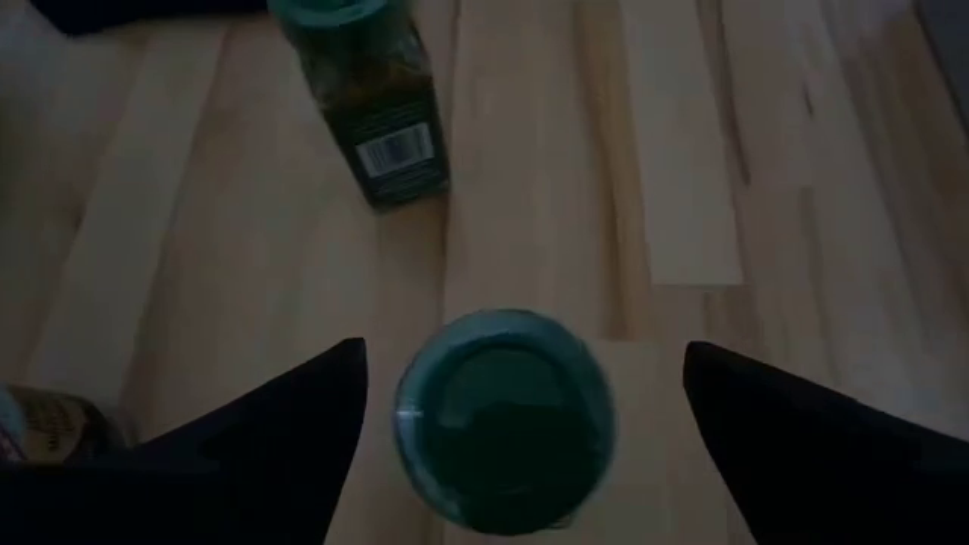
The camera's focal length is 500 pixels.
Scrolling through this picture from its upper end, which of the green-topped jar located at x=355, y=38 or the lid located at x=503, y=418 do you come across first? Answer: the green-topped jar
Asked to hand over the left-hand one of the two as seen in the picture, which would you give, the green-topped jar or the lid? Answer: the green-topped jar
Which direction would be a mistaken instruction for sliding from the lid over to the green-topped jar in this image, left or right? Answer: right
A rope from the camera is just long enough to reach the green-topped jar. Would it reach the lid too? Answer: yes
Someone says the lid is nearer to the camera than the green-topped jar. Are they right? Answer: yes
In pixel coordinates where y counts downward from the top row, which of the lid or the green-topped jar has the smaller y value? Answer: the green-topped jar
